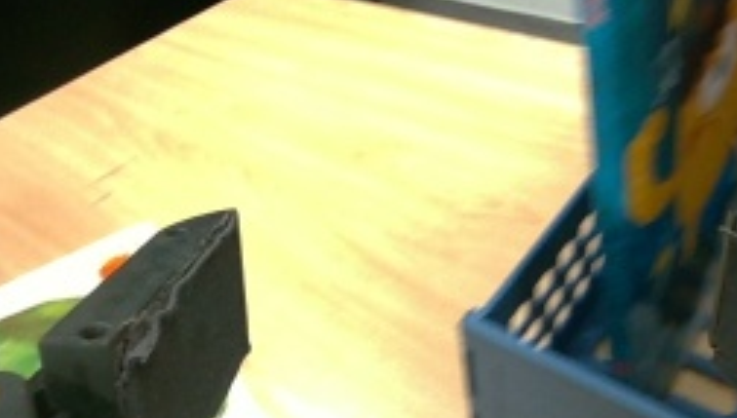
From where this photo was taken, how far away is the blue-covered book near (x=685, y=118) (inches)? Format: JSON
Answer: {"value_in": 7.1}
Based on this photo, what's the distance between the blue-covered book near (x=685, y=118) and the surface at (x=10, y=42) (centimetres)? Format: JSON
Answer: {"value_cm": 155.4}
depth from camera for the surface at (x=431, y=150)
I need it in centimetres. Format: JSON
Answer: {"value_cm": 40.0}
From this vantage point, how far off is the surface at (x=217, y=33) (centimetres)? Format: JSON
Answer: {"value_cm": 58.1}
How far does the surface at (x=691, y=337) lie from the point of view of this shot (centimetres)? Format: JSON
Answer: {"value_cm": 25.1}
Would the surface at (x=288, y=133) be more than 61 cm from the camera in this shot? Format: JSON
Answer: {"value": false}
